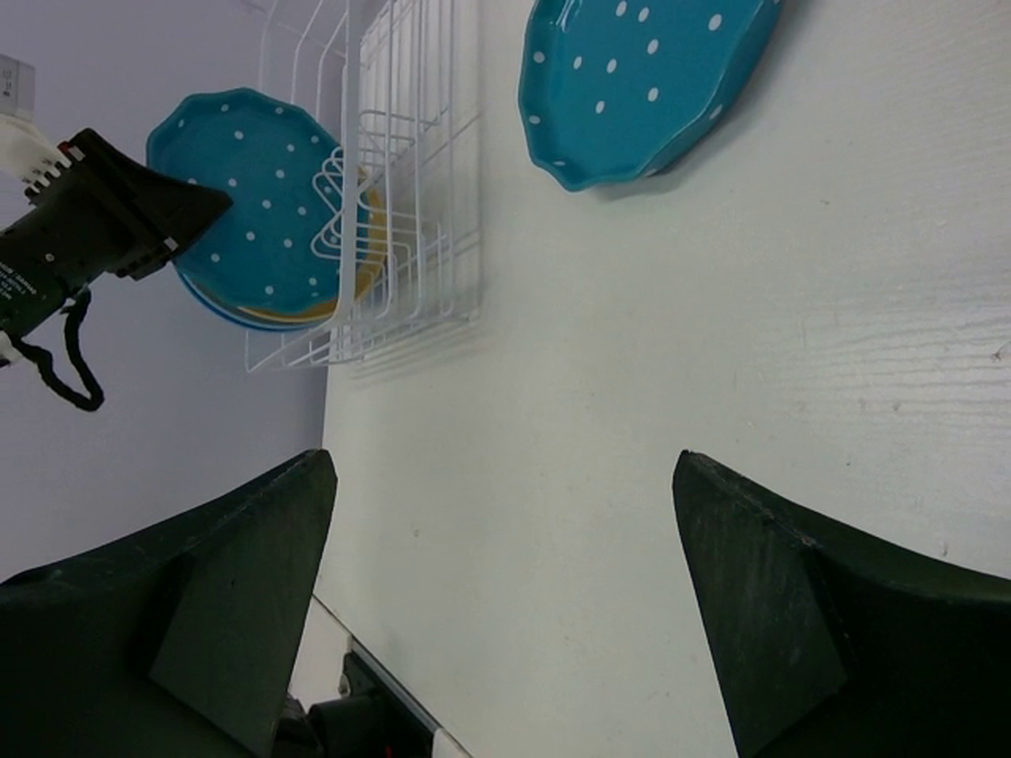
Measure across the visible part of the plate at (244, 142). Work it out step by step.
Actual size ≈ 18.8 cm
Opposite edges: (243, 89), (243, 307)
Size in the image = 307 - 89 = 218 px
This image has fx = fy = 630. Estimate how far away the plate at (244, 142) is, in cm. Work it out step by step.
Distance = focal length × actual size / size in the image = 630 × 18.8 / 218 = 54.3 cm
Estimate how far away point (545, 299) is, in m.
0.417
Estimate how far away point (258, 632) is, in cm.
10.5
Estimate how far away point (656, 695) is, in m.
0.312
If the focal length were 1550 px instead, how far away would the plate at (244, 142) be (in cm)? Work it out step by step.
Distance = focal length × actual size / size in the image = 1550 × 18.8 / 218 = 133.7 cm
